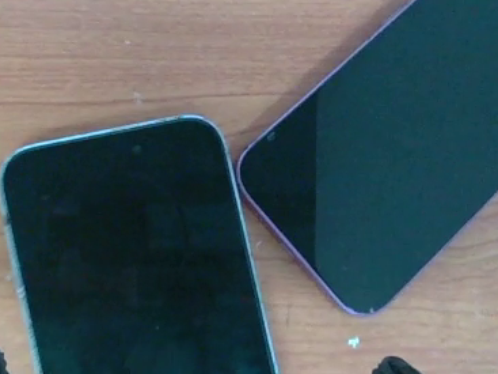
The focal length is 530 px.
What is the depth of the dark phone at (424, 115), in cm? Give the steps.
True size: about 7.0 cm
Opposite edges: (362, 45), (494, 193)
Size in pixels = sqrt((494 - 362)^2 + (193 - 45)^2) = 198 px
Depth = focal length * true size / size in pixels = 530 * 7.0 / 198 = 18.7 cm
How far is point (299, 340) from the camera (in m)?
0.18
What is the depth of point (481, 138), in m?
0.19
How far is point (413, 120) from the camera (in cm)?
18.6
